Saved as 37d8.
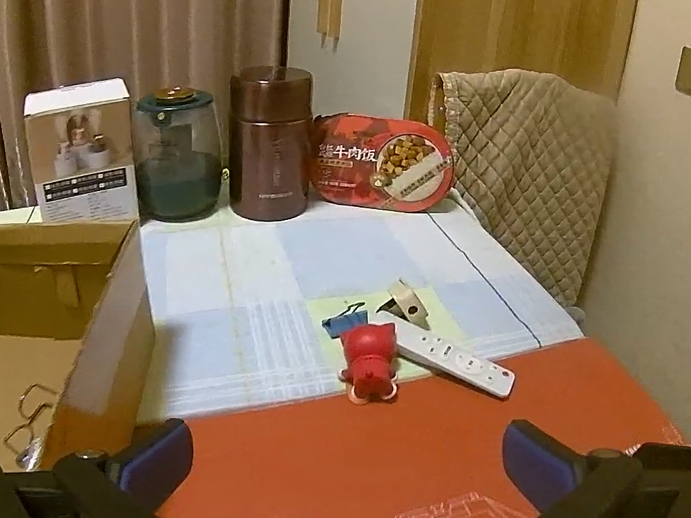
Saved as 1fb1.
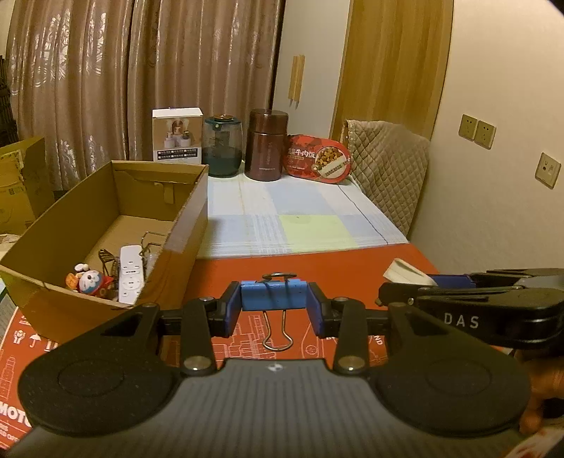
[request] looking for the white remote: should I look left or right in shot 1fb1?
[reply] Left.
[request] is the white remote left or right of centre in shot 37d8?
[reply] Right.
